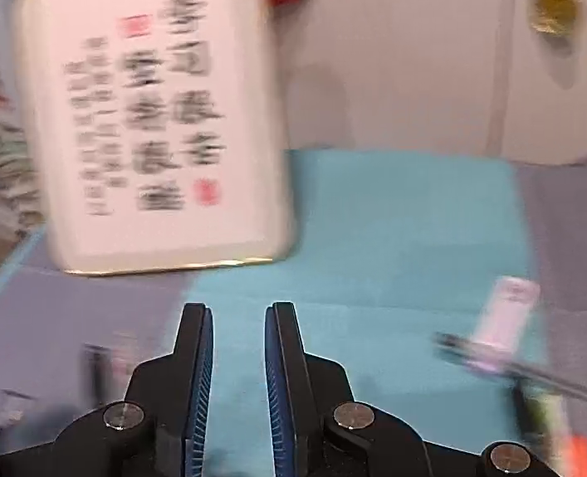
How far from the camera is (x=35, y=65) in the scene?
0.34 meters

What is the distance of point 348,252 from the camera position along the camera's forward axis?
1.279ft

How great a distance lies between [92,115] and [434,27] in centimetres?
40.1

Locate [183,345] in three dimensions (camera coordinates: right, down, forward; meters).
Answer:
(-0.022, 0.022, 0.101)

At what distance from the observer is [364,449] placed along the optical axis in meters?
0.08

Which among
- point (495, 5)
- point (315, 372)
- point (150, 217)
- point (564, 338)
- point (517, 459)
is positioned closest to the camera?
point (517, 459)

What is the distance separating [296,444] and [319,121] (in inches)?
24.88

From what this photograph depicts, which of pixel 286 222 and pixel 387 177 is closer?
pixel 286 222

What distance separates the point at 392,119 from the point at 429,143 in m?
0.06

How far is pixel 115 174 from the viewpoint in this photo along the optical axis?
0.36m

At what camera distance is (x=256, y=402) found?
0.988ft

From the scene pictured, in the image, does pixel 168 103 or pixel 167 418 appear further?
pixel 168 103

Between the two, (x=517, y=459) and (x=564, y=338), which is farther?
(x=564, y=338)

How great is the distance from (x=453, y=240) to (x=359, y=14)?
1.043 feet

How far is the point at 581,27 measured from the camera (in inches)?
18.89

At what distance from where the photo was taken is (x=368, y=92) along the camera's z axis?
2.057 ft

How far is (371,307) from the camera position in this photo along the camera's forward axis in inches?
13.73

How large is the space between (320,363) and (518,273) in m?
0.30

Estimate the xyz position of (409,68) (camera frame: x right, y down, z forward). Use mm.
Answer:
(145, -203, 588)

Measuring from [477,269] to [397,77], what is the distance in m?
0.32

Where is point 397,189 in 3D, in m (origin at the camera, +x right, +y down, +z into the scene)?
(0.091, -0.042, 0.441)

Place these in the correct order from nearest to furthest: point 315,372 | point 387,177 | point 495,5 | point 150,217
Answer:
point 315,372 → point 150,217 → point 387,177 → point 495,5

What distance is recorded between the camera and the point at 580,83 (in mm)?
525
